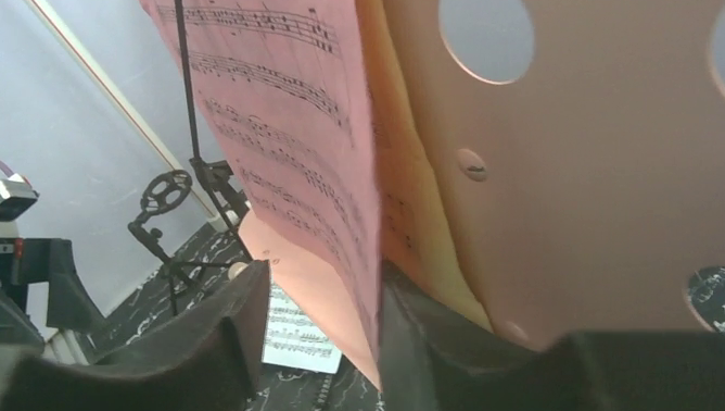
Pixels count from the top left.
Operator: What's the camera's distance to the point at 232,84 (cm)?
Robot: 19.8 centimeters.
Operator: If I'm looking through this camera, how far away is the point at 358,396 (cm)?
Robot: 65.2 centimeters.
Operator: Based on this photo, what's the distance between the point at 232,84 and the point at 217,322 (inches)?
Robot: 5.3 inches.
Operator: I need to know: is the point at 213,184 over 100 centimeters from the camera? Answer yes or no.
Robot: No.
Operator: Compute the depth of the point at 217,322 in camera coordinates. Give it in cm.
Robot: 8.8 centimeters.
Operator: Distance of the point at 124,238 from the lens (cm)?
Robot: 96.1 centimeters.
